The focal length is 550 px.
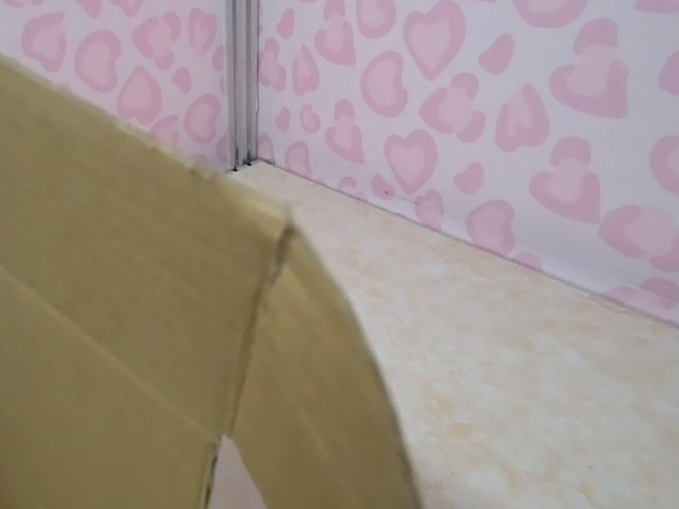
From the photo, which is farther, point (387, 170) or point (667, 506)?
point (387, 170)

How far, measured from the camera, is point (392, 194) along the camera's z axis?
774 millimetres

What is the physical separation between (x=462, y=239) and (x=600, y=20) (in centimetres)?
24.5

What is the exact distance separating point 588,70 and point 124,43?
1.718ft

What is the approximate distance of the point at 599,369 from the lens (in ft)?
1.72

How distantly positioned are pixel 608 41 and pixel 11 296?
586 millimetres

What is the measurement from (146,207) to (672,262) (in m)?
0.61

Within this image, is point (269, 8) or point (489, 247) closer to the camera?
point (489, 247)

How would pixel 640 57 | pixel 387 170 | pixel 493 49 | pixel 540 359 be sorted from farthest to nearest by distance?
pixel 387 170, pixel 493 49, pixel 640 57, pixel 540 359

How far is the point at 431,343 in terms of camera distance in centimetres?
53.1

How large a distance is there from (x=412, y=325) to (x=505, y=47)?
28.4cm

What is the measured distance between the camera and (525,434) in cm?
45.3

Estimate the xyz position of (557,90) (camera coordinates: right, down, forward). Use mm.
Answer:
(195, -144, 617)

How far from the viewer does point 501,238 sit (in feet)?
2.29

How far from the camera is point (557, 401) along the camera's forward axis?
1.597 feet

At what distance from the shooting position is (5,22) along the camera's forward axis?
58.2cm

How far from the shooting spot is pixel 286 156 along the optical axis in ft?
2.88

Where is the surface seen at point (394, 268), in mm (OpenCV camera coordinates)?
(51, 16, 632)

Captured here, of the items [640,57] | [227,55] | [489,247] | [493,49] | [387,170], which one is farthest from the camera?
[227,55]

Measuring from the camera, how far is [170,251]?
0.246 feet

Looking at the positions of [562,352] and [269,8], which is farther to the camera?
[269,8]

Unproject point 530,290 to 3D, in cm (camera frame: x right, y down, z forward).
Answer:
(17.7, 3.7, 61.5)

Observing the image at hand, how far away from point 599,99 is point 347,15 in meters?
0.30
